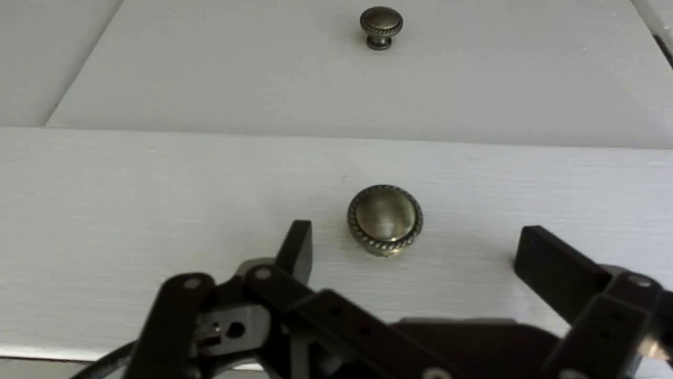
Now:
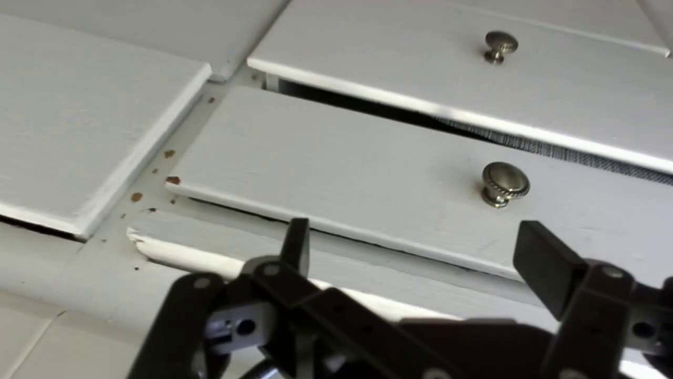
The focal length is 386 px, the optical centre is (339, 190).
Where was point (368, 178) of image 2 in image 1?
hidden
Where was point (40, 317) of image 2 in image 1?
out of view
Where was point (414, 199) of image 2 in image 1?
hidden
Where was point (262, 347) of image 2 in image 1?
on the gripper
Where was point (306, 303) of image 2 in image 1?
on the gripper
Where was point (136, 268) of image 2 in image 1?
out of view
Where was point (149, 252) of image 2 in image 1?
out of view
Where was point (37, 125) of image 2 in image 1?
out of view
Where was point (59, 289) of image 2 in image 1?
out of view
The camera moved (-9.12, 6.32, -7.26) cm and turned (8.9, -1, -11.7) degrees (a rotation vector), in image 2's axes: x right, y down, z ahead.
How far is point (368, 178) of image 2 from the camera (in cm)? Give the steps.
In image 1: hidden, so can't triangulate
Depth by eye ~ 24.9 cm
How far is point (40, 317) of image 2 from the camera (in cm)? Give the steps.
In image 1: out of view, so can't triangulate
Depth by eye ~ 18.9 cm
